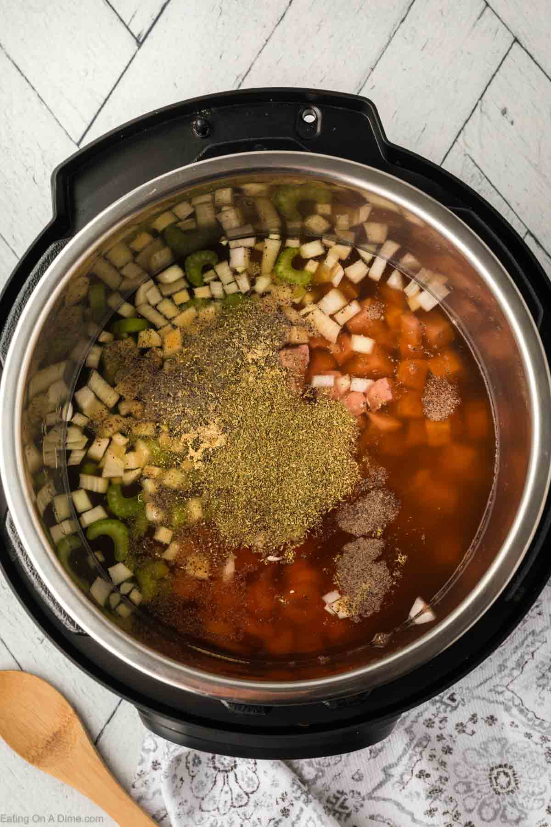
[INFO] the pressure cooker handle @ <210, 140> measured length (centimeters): 13.5
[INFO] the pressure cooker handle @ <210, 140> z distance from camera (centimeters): 43.3
